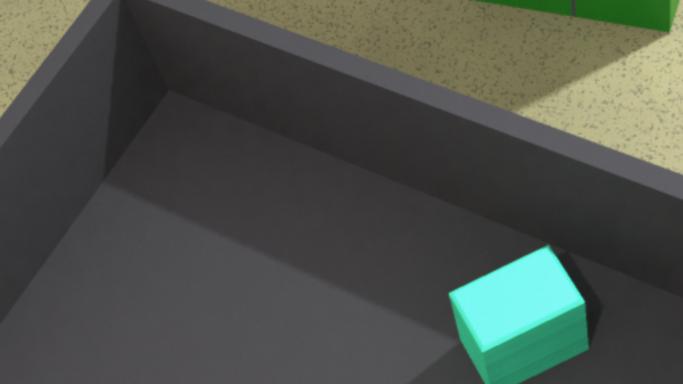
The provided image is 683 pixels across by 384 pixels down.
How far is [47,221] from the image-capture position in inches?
23.70

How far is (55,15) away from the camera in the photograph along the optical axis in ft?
2.260

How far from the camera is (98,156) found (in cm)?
61.8

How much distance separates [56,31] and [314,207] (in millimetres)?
172

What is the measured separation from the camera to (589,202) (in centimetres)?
52.8

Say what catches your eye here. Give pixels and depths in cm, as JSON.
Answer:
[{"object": "block", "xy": [520, 319], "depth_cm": 51.2}]

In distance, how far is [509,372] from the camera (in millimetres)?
532

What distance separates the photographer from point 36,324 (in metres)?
0.596

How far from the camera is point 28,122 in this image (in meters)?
0.566

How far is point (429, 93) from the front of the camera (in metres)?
0.533

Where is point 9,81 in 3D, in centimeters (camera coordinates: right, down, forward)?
(-15.7, -5.2, 67.2)

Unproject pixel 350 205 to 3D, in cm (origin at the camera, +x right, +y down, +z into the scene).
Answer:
(0.4, 0.6, 59.9)
